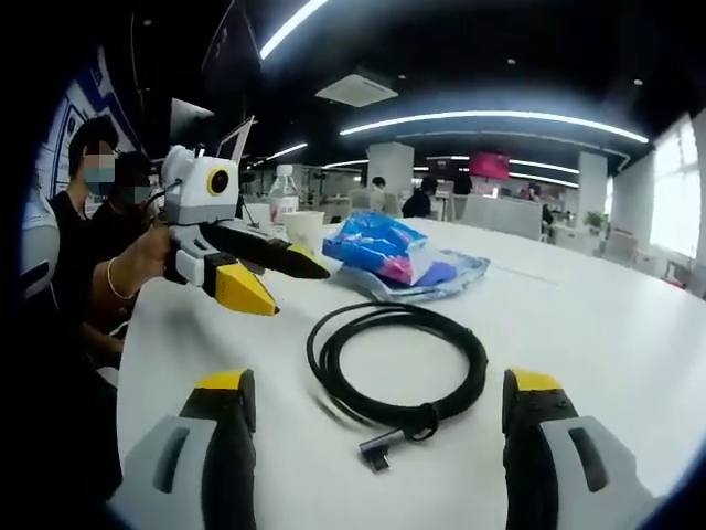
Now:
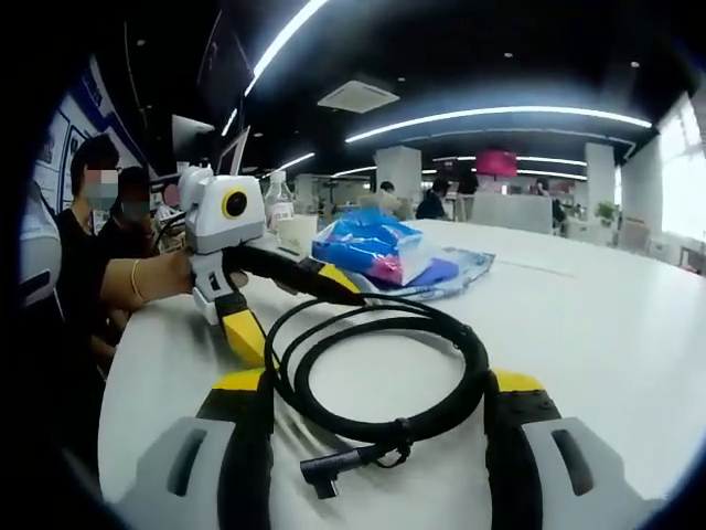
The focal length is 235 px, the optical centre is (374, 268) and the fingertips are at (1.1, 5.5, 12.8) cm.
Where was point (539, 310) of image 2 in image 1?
[530, 314]
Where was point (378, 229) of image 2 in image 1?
[387, 230]
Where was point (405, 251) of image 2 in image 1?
[413, 253]
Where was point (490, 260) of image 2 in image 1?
[485, 264]
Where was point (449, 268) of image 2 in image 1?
[448, 270]
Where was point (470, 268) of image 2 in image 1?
[467, 271]
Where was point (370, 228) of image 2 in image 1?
[378, 229]
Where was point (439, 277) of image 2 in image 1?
[440, 279]
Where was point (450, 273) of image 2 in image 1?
[449, 275]
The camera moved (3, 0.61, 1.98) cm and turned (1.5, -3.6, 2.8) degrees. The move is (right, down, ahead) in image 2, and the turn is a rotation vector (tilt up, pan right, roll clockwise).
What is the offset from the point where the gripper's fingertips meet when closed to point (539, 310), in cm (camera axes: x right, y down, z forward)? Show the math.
Match in image 1: (530, 314)
Lens distortion: large, but it mostly cancels out here
Corrected for the turn = (530, 314) rotated by (-1.5, 3.6, -2.8) degrees = (556, 314)
Disparity in x = 556 − 539 = 17 px
Pixels from centre = 556 − 374 = 182 px
Depth = (focal length × move right − pixels from centre × move ahead) / disparity = (235 × 3 − 182 × 1.98) / 17 = (705 − 360.36) / 17 = 344.64 / 17 = 20.3 cm
Right of the camera ≈ 17.7 cm
Down from the camera ≈ 4.5 cm
From the fingertips = (right, down, depth) − fingertips = (17.7, 4.5, 20.3) − (1.1, 5.5, 12.8) = (16.6, -1.0, 7.5) cm
If I closed now, would that point be between the fingertips? no
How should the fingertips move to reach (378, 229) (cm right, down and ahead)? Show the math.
Match in image 1: (387, 230)
Lens distortion: small
Corrected for the turn = (387, 230) rotated by (-1.5, 3.6, -2.8) degrees = (400, 235)
Disparity in x = 400 − 378 = 22 px
Pixels from centre = 400 − 374 = 26 px
Depth = (focal length × move right − pixels from centre × move ahead) / disparity = (235 × 3 − 26 × 1.98) / 22 = (705 − 51.48) / 22 = 653.52 / 22 = 29.7 cm
Right of the camera = (x − centre x) × depth / focal length = (378 − 374) × 29.7 / 235 = 0.5 cm
Down from the camera = (y − centre y) × depth / focal length = (229 − 268) × 29.7 / 235 = -4.9 cm
From the fingertips = (right, down, depth) − fingertips = (0.5, -4.9, 29.7) − (1.1, 5.5, 12.8) = (-0.6, -10.4, 16.9) cm
If I closed now, would that point be between the fingertips? no
